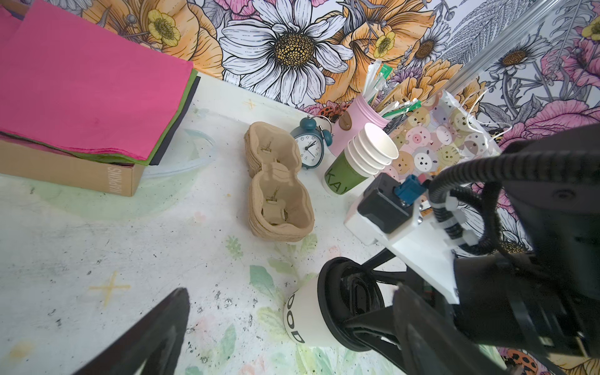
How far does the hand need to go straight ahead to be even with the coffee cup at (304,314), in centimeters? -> 10 cm
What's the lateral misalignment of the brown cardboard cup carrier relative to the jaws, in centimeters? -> left: 2 cm
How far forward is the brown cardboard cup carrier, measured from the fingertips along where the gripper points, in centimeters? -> 26 cm
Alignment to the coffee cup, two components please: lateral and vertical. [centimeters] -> right: 2 cm, down: 16 cm
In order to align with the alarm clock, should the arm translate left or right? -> right
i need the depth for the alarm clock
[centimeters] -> 47 cm
